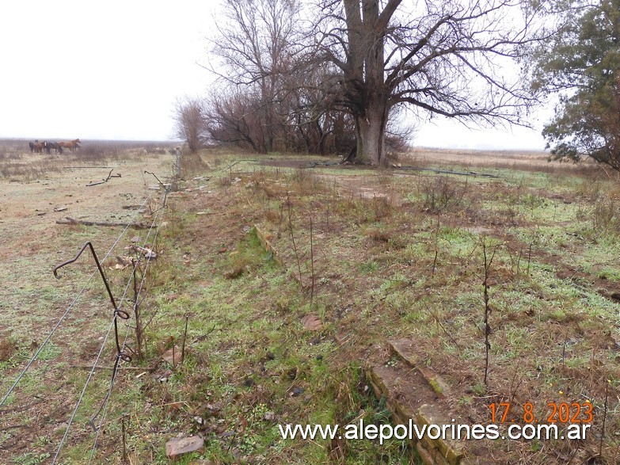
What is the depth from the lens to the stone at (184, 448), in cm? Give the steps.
Opposite edges: (165, 450), (203, 439)
Physical size across the view ~ 26.1 cm
Size in the image = sqrt((203 - 165)**2 + (450 - 439)**2) = 40 px
Focal length ~ 370 px
Depth = focal length * physical size / size in the image = 370 * 26.1 / 40 = 241.4 cm
